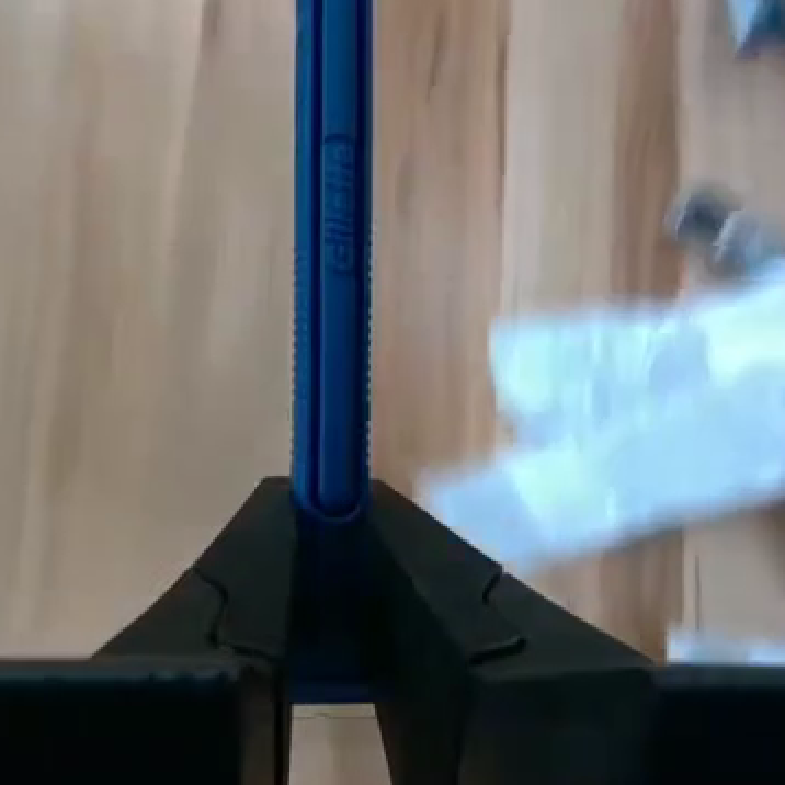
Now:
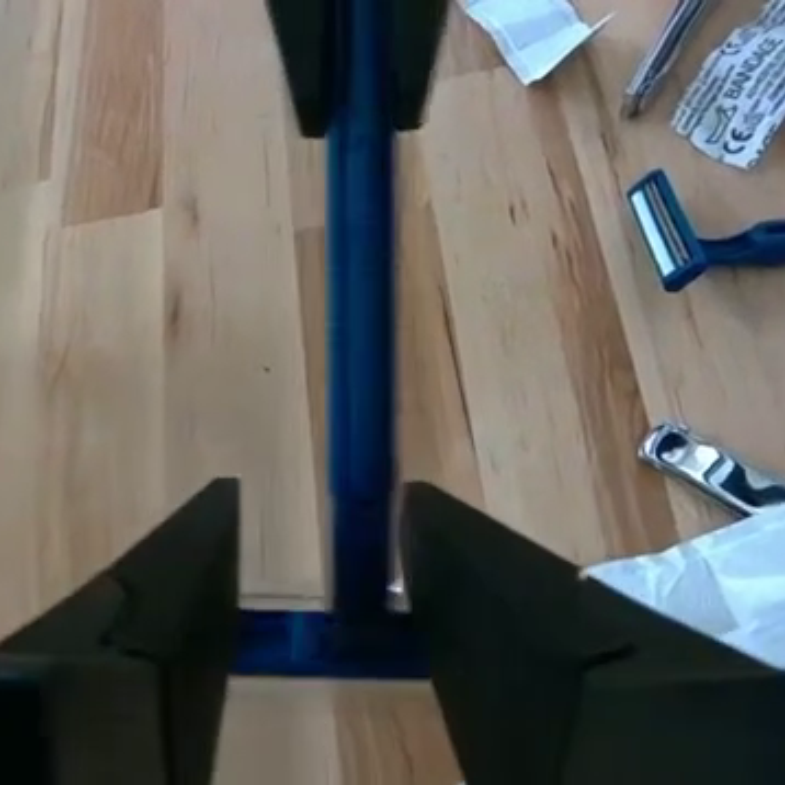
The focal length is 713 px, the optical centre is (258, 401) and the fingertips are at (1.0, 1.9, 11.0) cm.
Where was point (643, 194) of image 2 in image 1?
out of view
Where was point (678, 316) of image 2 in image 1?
[740, 92]
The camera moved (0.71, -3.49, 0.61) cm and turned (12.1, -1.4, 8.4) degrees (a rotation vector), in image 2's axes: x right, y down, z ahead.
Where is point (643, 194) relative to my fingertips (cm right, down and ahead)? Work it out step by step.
Match in image 1: out of view, so can't triangulate
Depth by eye ≈ 19.4 cm
Right of the camera = (x − centre x) × depth ÷ focal length = (643 − 258) × 19.4 ÷ 713 = 10.5 cm
Down from the camera = (y − centre y) × depth ÷ focal length = (194 − 401) × 19.4 ÷ 713 = -5.6 cm
From the fingertips = (right, down, depth) − fingertips = (10.5, -5.6, 19.4) − (1.0, 1.9, 11.0) = (9.5, -7.5, 8.4) cm
Would closing now pinch that exact spot? no
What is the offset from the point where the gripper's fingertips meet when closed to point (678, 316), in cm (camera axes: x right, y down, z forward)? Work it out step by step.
Match in image 1: (740, 92)
Lens distortion: small
With the camera's turn undone = (740, 92) rotated by (-12.1, 1.4, -8.4) degrees = (692, 192)
Disparity in y = 192 − 316 = -124 px
Pixels from centre = 192 − 401 = -209 px
Depth = (focal length × move down − pixels from centre × move ahead) ÷ disparity = (713 × (-3.49) − (-209) × 0.61) ÷ (-124) = (-2488.37 − (-127.49)) ÷ (-124) = -2360.88 ÷ (-124) = 19.0 cm
Right of the camera = (x − centre x) × depth ÷ focal length = (678 − 258) × 19.0 ÷ 713 = 11.2 cm
Down from the camera = (y − centre y) × depth ÷ focal length = (316 − 401) × 19.0 ÷ 713 = -2.3 cm
From the fingertips = (right, down, depth) − fingertips = (11.2, -2.3, 19.0) − (1.0, 1.9, 11.0) = (10.2, -4.2, 8.0) cm
Would closing now pinch that exact spot? no
